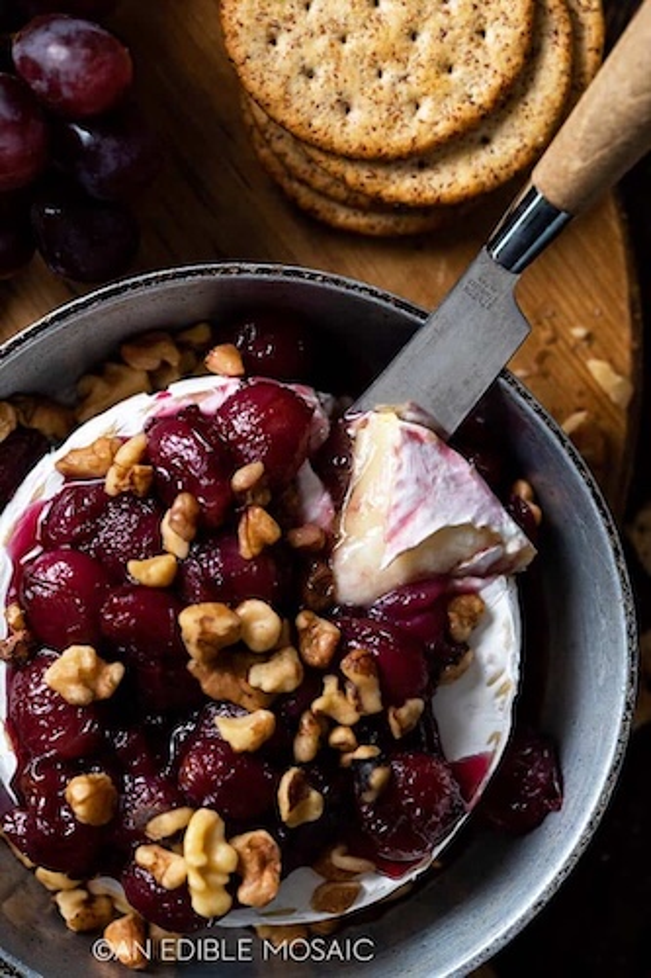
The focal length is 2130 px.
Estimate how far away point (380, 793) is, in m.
0.426
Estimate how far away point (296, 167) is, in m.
0.489
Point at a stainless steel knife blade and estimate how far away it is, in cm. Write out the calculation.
Position in the image: (456, 349)
Edge pixels: (368, 409), (517, 274)
Span in pixels = √((517 − 368)² + (409 − 274)²) = 201 px
Real span ≈ 4.2 cm
Distance = focal length × real span ÷ span in pixels = 2130 × 4.2 ÷ 201 = 44.5 cm
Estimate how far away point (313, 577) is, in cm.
43.3
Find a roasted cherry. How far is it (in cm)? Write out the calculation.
Position in the image: (192, 462)
Edge pixels: (165, 417), (223, 519)
Span in pixels = √((223 − 165)² + (519 − 417)²) = 117 px
Real span ≈ 2.3 cm
Distance = focal length × real span ÷ span in pixels = 2130 × 2.3 ÷ 117 = 41.9 cm
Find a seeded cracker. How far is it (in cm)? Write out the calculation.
Position in the image: (345, 212)
Edge pixels: (255, 149), (436, 229)
Span in pixels = √((436 − 255)² + (229 − 149)²) = 198 px
Real span ≈ 4.6 cm
Distance = focal length × real span ÷ span in pixels = 2130 × 4.6 ÷ 198 = 49.5 cm
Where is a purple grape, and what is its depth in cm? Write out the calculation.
Position in the image: (73, 65)
Edge pixels: (16, 36), (126, 90)
Span in pixels = √((126 − 16)² + (90 − 36)²) = 123 px
Real span ≈ 2.6 cm
Distance = focal length × real span ÷ span in pixels = 2130 × 2.6 ÷ 123 = 45.0 cm
